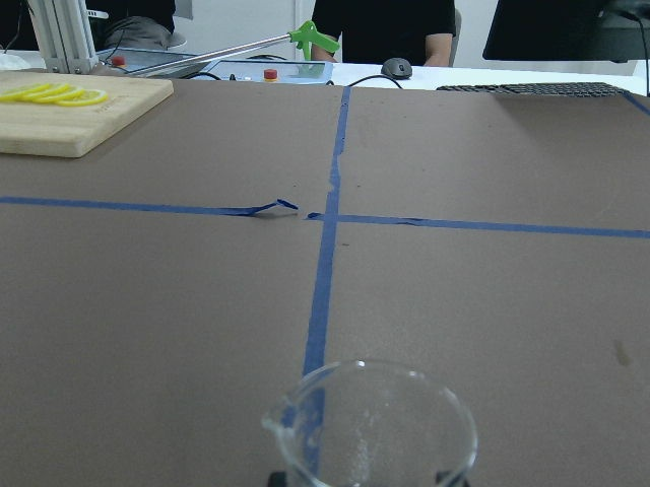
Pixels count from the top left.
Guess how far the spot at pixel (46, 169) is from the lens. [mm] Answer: 412 millimetres
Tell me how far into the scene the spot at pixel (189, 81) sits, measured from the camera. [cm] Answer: 68.7 centimetres
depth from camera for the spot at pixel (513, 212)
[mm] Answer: 374 millimetres
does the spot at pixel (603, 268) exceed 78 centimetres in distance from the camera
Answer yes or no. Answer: no
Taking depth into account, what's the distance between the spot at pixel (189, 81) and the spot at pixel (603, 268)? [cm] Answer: 59.4 centimetres
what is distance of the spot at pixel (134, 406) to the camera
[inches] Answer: 8.1 inches
